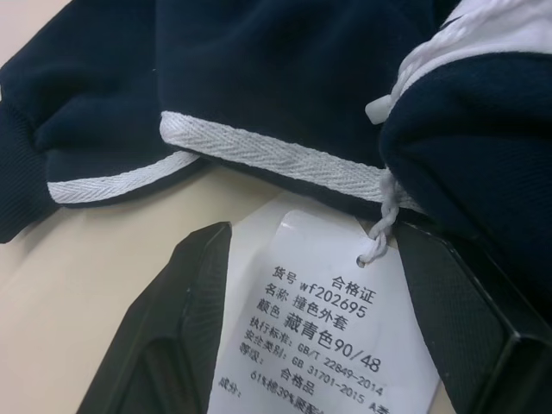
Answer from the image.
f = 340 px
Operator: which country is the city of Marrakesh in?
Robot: Morocco
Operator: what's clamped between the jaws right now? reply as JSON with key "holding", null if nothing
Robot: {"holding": null}
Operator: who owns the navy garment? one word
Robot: Unknown
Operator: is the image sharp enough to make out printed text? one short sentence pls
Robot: Yes, most of the printed text is readable, though the image is a bit soft.
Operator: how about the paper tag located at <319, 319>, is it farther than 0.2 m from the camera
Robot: no
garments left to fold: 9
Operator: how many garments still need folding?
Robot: 9 garments
